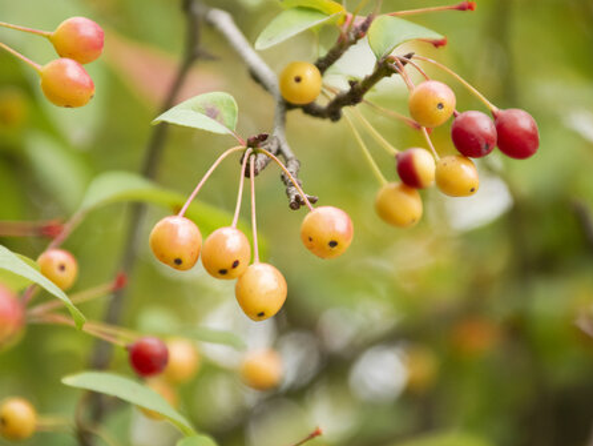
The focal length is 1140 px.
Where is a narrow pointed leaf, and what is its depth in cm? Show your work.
Location: (129, 394)
Edge pixels: (64, 377), (193, 428)
Span in the image = sqrt((193 - 64)**2 + (428 - 377)**2) = 139 px
Actual span ~ 2.8 cm
Distance = focal length * actual span / span in the image = 1140 * 2.8 / 139 = 23.0 cm
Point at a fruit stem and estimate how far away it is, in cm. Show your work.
Location: (254, 213)
Edge pixels: (251, 155), (255, 262)
Span in the image = sqrt((255 - 251)**2 + (262 - 155)**2) = 107 px
Actual span ~ 2.0 cm
Distance = focal length * actual span / span in the image = 1140 * 2.0 / 107 = 21.3 cm
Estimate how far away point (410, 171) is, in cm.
23.8
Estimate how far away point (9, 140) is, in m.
0.370
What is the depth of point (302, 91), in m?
0.231
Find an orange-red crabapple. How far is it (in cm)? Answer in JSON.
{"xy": [327, 232], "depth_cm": 21.8}
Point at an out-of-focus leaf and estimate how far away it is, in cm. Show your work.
Location: (148, 193)
Edge pixels: (91, 184), (242, 226)
Span in the image = sqrt((242 - 91)**2 + (226 - 184)**2) = 157 px
Actual span ~ 3.8 cm
Distance = focal length * actual span / span in the image = 1140 * 3.8 / 157 = 27.6 cm
